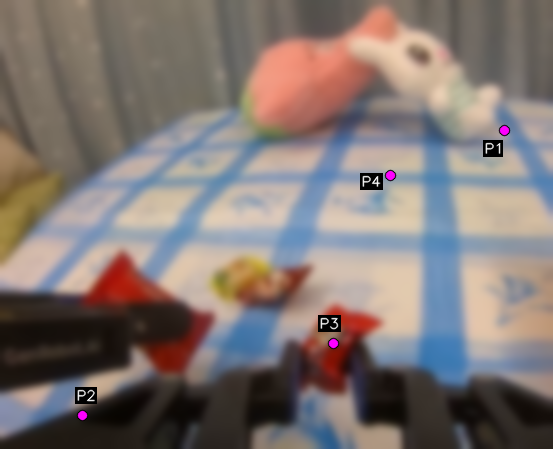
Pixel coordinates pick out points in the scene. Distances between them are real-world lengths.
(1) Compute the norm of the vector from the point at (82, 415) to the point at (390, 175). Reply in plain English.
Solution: Straight-line distance, the point at (82, 415) to the point at (390, 175): 0.364 metres.
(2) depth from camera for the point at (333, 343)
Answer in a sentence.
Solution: From where the picture was taken, the point at (333, 343) is about 0.127 metres away.
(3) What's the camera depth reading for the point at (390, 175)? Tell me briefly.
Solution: The point at (390, 175) is at a depth of 0.386 metres.
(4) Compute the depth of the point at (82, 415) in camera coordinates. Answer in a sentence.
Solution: The range from the camera to the point at (82, 415) is 0.068 metres.
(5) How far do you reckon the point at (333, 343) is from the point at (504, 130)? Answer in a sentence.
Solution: A straight line from the point at (333, 343) to the point at (504, 130) would be 0.464 metres long.
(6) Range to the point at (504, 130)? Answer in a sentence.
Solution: Relative to the camera, the point at (504, 130) sits at a depth of 0.457 metres.
